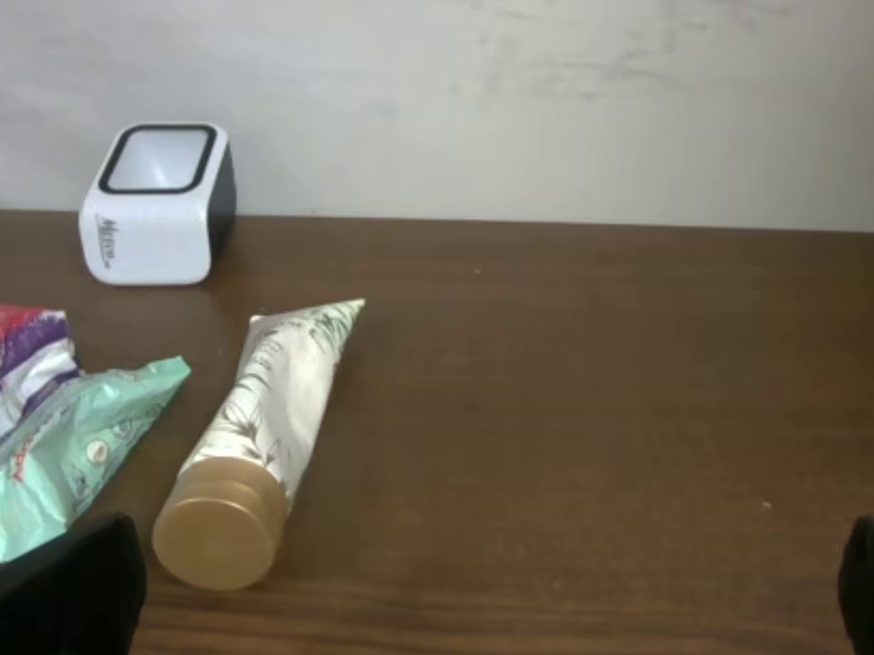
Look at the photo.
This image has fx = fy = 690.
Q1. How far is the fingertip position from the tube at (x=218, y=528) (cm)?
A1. 21.1 centimetres

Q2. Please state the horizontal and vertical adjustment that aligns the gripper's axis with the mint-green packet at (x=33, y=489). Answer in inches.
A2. left by 7.3 inches; down by 4.6 inches

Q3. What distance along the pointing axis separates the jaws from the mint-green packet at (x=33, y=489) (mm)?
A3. 149 millimetres

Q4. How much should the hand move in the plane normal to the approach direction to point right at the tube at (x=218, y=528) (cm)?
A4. left by 10.5 centimetres; down by 12.3 centimetres

